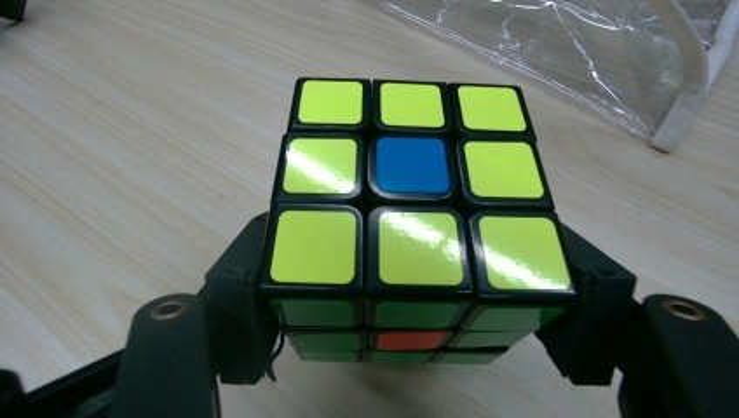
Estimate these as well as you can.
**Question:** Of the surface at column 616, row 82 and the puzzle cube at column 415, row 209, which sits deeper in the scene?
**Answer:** Probably the surface at column 616, row 82.

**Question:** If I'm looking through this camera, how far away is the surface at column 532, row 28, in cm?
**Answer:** It's about 25.6 cm away.

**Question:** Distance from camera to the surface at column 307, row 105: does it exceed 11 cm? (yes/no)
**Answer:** No

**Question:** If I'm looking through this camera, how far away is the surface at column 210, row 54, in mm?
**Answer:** Looks like 236 mm.

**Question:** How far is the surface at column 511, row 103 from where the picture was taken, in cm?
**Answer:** Close to 7.8 cm.

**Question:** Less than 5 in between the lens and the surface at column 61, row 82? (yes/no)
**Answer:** No

